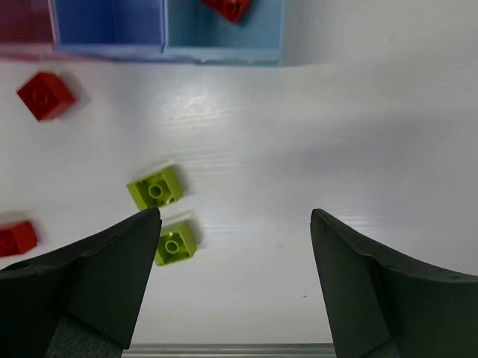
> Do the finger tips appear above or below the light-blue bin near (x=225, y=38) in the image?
below
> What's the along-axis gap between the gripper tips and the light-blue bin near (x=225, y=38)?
16.2 centimeters
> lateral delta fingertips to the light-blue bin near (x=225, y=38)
1.2 centimeters left
